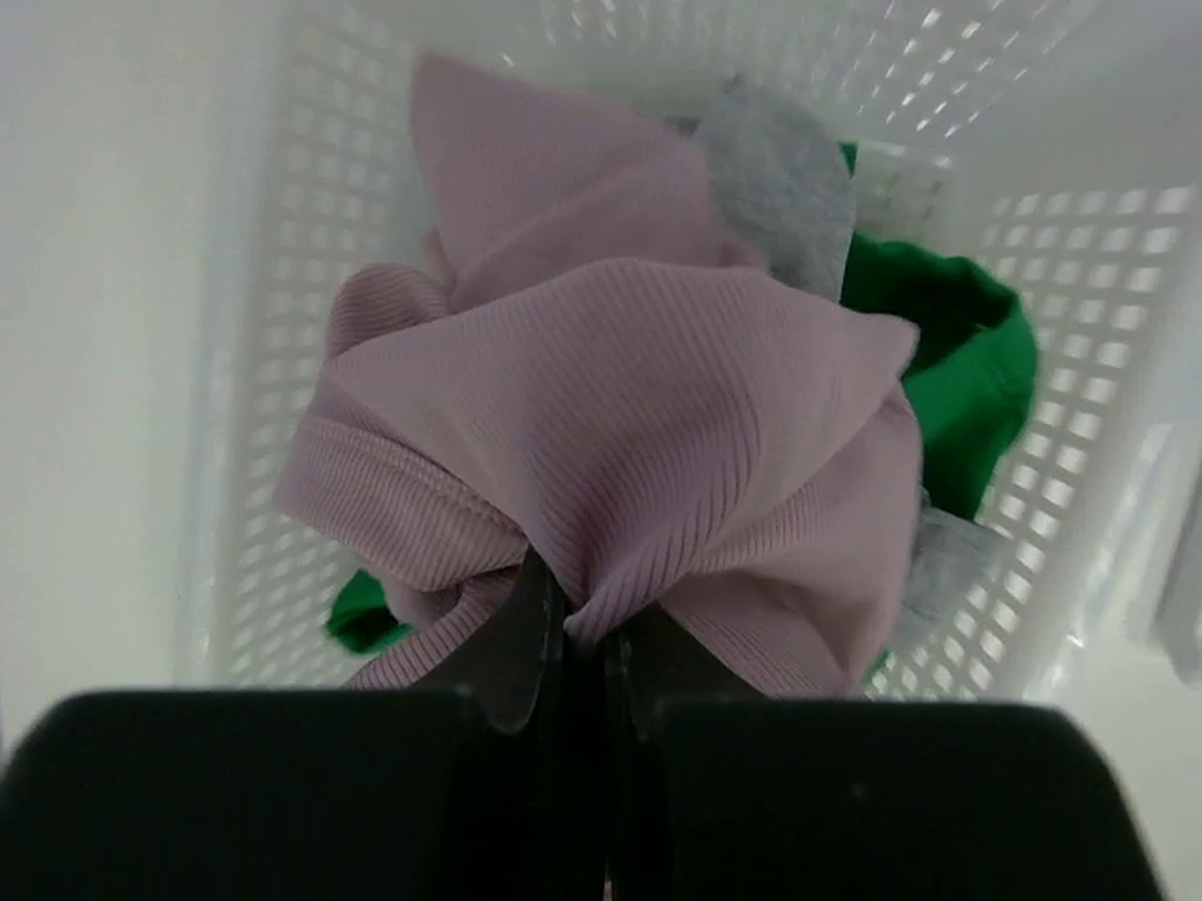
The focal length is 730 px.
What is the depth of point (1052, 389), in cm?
22.0
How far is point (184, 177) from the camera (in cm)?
29.8
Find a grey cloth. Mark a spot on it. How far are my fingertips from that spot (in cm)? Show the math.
Where the fingertips would meet: at (594, 552), depth ≈ 14.9 cm
Grey cloth: at (778, 173), depth ≈ 20.9 cm
Ahead = object depth - fingertip depth = 20.9 - 14.9 = 6.0 cm
Right of the fingertips ≈ 5.2 cm
Down from the fingertips ≈ -10.1 cm
Distance = sqrt(ahead^2 + right^2 + down^2) = sqrt(6.0^2 + 5.2^2 + (-10.1)^2) = 12.8 cm
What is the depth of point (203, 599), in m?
0.237
